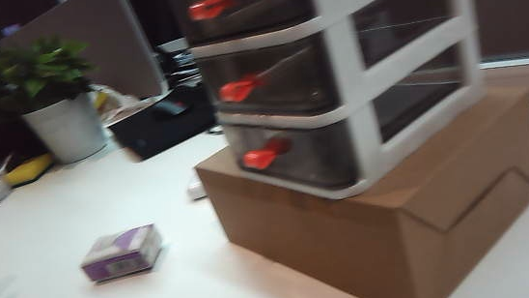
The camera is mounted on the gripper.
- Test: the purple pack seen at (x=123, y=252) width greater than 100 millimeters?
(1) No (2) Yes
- (1)
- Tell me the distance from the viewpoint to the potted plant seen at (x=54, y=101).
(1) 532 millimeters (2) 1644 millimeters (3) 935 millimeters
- (3)
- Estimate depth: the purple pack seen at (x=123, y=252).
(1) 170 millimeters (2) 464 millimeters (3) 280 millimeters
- (2)
